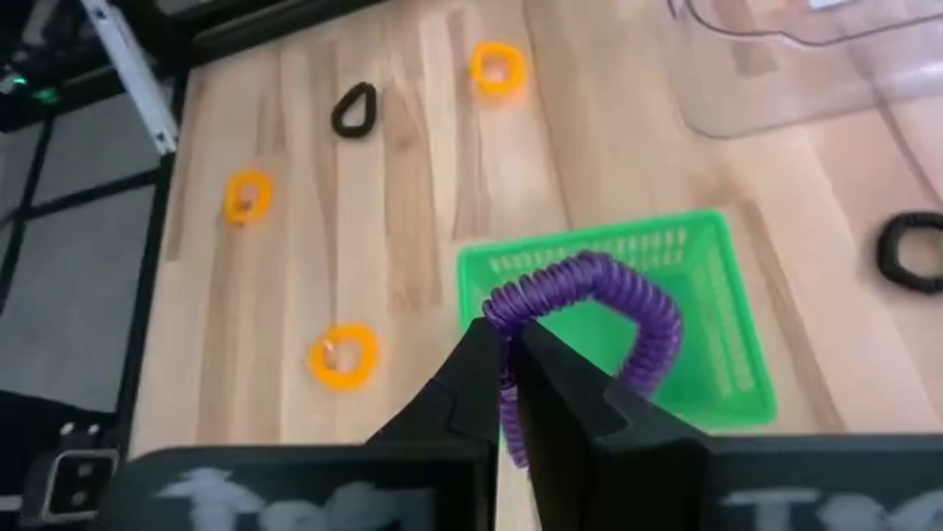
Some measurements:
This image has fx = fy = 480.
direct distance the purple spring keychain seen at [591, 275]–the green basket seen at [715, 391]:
0.210 meters
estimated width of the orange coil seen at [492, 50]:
0.046 meters
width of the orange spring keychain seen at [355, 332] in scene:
0.049 meters
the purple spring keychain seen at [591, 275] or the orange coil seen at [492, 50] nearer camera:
The purple spring keychain
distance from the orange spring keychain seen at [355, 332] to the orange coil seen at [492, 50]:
0.262 meters
